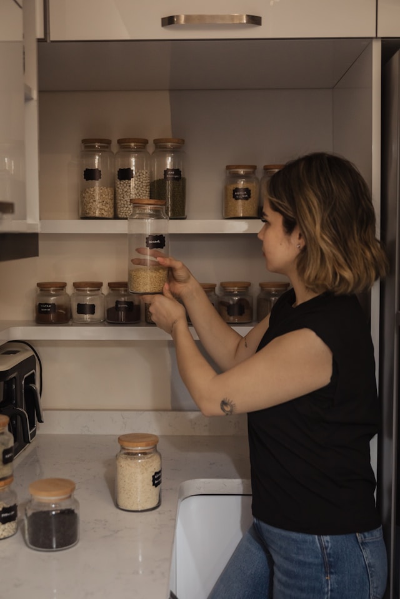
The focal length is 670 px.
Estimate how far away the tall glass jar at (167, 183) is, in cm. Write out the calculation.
Opposite edges: (170, 138), (170, 219)
Actual size ≈ 24.0 cm
Size in the image = 219 − 138 = 81 px
Distance from the camera = focal length × actual size / size in the image = 670 × 24.0 / 81 = 198.5 cm
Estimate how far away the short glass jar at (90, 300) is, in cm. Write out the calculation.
Opposite edges: (87, 281), (87, 324)
Actual size ≈ 13.0 cm
Size in the image = 324 − 281 = 43 px
Distance from the camera = focal length × actual size / size in the image = 670 × 13.0 / 43 = 202.6 cm
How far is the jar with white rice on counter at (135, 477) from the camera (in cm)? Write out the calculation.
Opposite edges: (138, 432), (138, 512)
Actual size ≈ 18.1 cm
Size in the image = 512 − 432 = 80 px
Distance from the camera = focal length × actual size / size in the image = 670 × 18.1 / 80 = 151.6 cm
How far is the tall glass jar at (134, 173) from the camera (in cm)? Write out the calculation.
Opposite edges: (127, 138), (127, 219)
Actual size ≈ 23.8 cm
Size in the image = 219 − 138 = 81 px
Distance from the camera = focal length × actual size / size in the image = 670 × 23.8 / 81 = 196.9 cm
